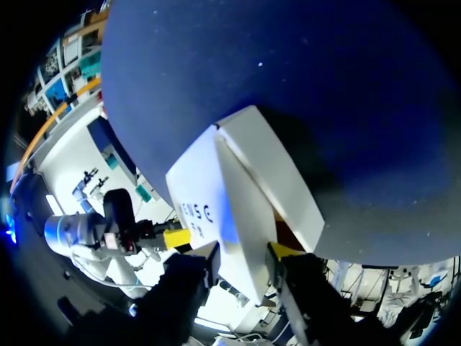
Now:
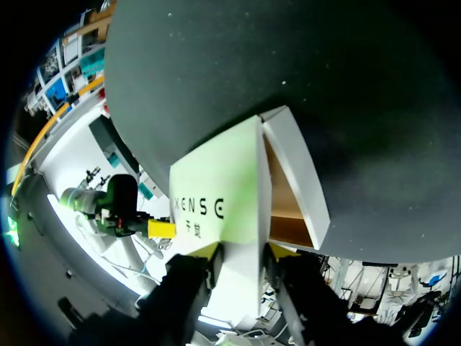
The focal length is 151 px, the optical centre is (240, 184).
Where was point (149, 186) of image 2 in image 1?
[147, 188]
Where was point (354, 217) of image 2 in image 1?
[350, 217]
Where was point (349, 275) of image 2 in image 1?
[349, 278]
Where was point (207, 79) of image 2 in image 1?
[190, 74]
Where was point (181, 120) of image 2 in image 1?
[168, 118]
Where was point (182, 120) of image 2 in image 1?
[169, 117]
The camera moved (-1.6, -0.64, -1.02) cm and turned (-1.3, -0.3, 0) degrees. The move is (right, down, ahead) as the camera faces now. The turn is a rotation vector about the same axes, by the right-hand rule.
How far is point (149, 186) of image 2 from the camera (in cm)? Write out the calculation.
Same point in image 1: (147, 188)
Lens distortion: too large to triangulate
Depth by eye ≈ 243.8 cm
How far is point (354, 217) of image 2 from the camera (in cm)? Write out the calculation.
Same point in image 1: (350, 217)
Lens distortion: too large to triangulate
Depth by eye ≈ 13.0 cm
